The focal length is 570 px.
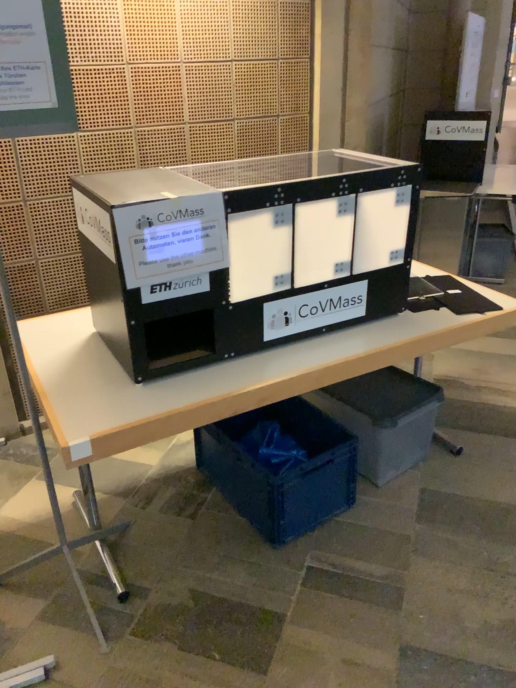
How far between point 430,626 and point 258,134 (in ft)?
7.33

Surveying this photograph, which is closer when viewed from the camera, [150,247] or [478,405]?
[150,247]

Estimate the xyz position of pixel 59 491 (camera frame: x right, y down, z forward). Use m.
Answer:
(-0.79, 0.62, 2.29)

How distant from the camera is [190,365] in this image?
5.64 ft

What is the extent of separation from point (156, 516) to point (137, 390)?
31.1 inches

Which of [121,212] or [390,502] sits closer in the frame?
[121,212]

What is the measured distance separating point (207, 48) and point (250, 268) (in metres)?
1.41

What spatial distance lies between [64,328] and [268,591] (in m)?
1.12

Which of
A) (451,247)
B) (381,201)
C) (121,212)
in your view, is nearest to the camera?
(121,212)

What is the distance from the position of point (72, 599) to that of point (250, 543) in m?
0.62

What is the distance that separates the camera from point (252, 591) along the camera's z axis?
6.13 feet

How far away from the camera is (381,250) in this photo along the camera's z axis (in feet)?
6.20

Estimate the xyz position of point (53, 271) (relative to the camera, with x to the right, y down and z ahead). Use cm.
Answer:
(-90, -29, 254)

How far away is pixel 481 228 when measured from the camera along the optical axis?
14.7 feet

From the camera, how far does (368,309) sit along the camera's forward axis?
197cm

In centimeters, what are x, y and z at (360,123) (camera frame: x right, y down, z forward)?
(57, -117, 313)

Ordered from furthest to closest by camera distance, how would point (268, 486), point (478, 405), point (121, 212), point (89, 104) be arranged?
point (478, 405) > point (89, 104) > point (268, 486) > point (121, 212)

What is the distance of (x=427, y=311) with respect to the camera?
2082 mm

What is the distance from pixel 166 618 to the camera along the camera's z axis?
1789mm

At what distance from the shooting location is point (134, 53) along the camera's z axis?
2396mm

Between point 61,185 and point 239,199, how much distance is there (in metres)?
1.18

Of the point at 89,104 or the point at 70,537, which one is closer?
the point at 70,537

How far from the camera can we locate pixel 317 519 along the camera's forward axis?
2.11 meters
